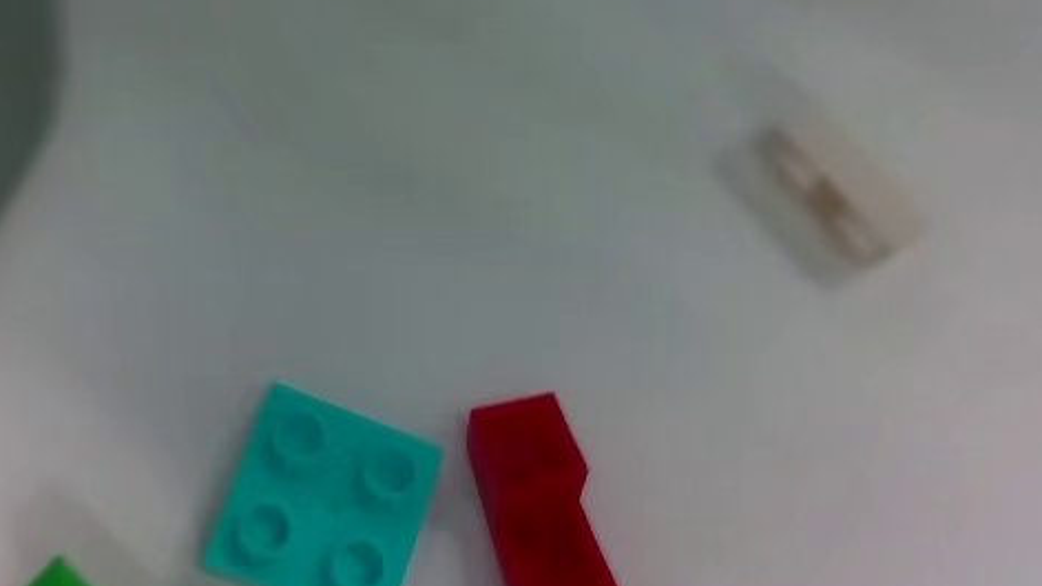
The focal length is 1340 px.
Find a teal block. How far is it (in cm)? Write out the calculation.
Position in the image: (330, 494)
Endpoints: (237, 474), (414, 544)
Apparent size = sqrt((414 - 237)^2 + (544 - 474)^2) = 190 px
True size ≈ 3.0 cm
Depth = focal length * true size / apparent size = 1340 * 3.0 / 190 = 21.2 cm
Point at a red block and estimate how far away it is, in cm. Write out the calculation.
Position in the image: (521, 447)
Endpoints: (471, 466), (575, 444)
Apparent size = sqrt((575 - 471)^2 + (466 - 444)^2) = 106 px
True size ≈ 1.8 cm
Depth = focal length * true size / apparent size = 1340 * 1.8 / 106 = 22.8 cm
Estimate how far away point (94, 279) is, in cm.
23.9
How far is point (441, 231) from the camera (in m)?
0.251
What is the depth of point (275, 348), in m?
0.238
